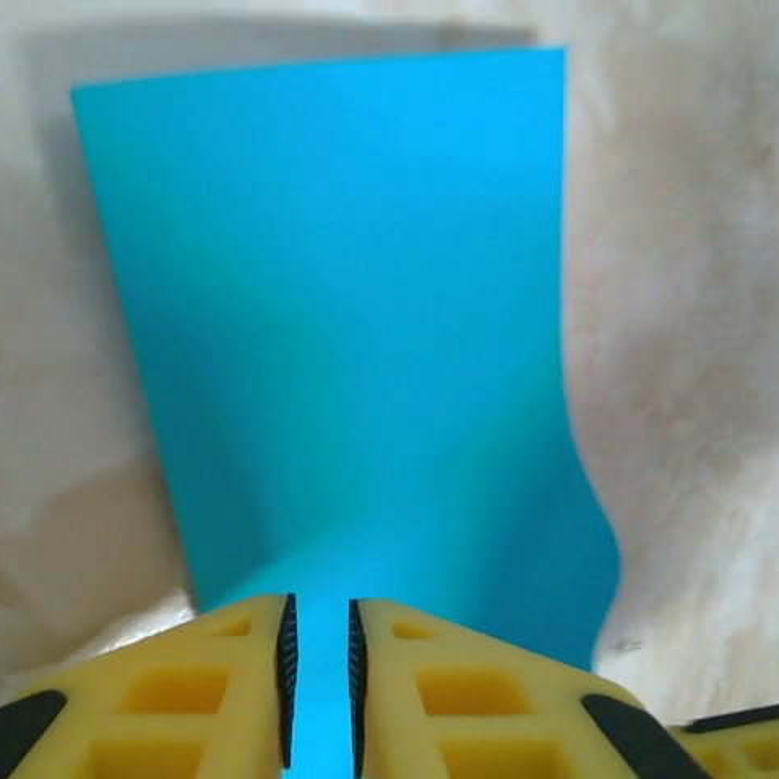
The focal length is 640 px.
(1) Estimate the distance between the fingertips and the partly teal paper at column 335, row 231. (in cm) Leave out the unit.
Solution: 6.4
